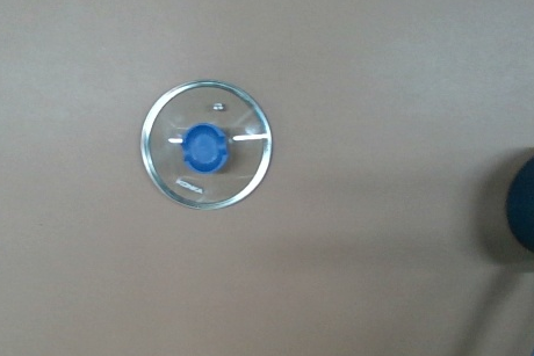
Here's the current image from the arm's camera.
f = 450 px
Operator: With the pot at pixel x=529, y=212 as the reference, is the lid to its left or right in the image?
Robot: left
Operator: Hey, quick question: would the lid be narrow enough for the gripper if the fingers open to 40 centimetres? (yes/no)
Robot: yes
